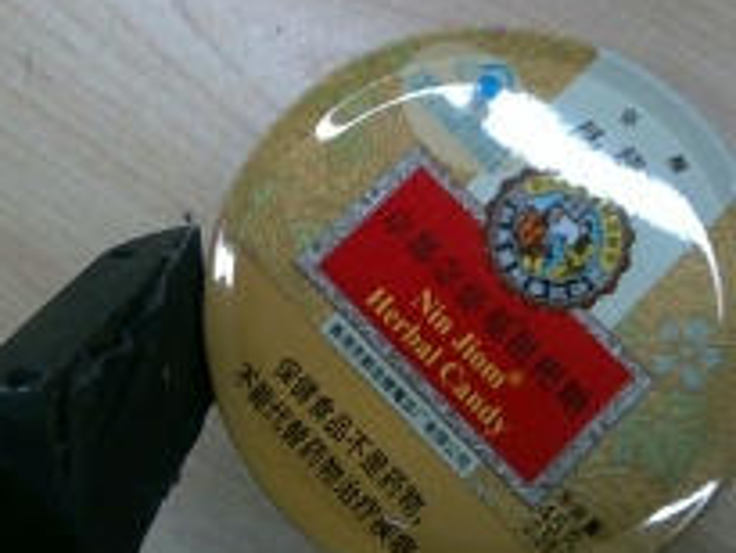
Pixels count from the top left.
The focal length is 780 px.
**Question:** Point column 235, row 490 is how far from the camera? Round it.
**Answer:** ~12 cm

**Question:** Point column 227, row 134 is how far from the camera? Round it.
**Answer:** ~12 cm

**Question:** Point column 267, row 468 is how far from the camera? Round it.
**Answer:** ~9 cm

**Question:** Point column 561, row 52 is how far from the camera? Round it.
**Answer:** ~8 cm

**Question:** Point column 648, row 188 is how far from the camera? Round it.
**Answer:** ~8 cm

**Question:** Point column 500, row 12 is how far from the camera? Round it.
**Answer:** ~12 cm

